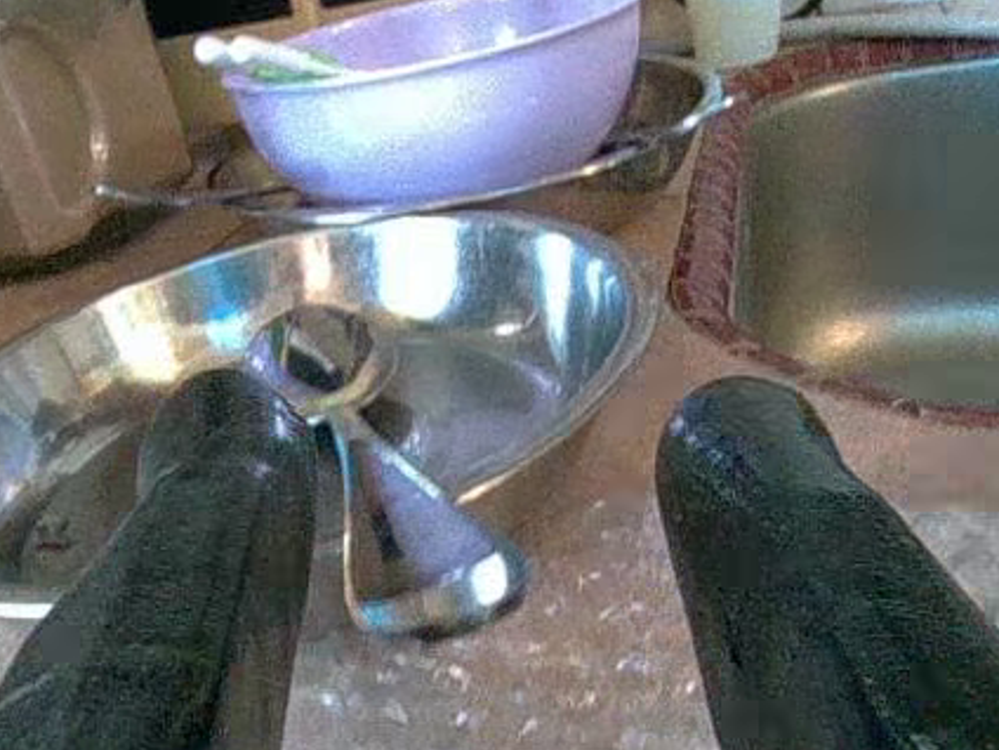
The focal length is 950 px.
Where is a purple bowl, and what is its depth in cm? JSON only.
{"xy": [444, 81], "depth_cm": 26.5}
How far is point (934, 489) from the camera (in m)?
0.165
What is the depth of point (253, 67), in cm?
25.7
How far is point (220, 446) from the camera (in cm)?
8.8
